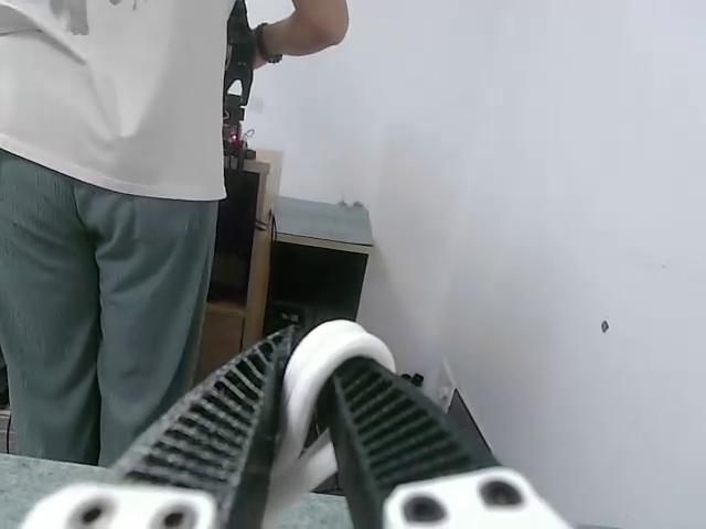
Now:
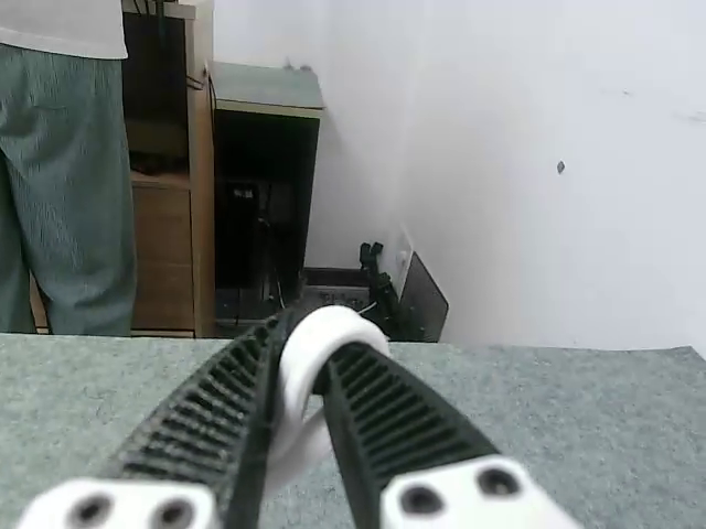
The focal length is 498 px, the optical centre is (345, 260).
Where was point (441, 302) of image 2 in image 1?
[483, 448]
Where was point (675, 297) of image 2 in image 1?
out of view
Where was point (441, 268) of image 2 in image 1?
[484, 410]
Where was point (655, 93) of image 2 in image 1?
[692, 269]
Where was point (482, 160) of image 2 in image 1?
[525, 307]
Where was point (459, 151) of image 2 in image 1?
[502, 295]
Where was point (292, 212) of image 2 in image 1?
hidden
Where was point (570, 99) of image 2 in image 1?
[610, 263]
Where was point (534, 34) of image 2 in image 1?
[573, 200]
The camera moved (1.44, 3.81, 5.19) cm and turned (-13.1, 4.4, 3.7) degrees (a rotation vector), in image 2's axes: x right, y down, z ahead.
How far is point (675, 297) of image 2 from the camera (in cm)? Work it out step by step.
Match in image 1: out of view, so can't triangulate
Depth: about 57.1 cm
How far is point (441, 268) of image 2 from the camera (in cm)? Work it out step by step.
Match in image 1: (484, 410)
Lens distortion: small
Corrected for the turn = (484, 410) rotated by (13.1, -4.4, -3.7) degrees = (444, 283)
Parallax in y = 283 - 268 = 15 px
Pixels from centre = 283 - 260 = 23 px
Depth = (focal length * move down - pixels from centre * move ahead) / parallax = (498 * 3.81 - 23 * 5.19) / 15 = (1897.38 - 119.37) / 15 = 1778.01 / 15 = 118.5 cm
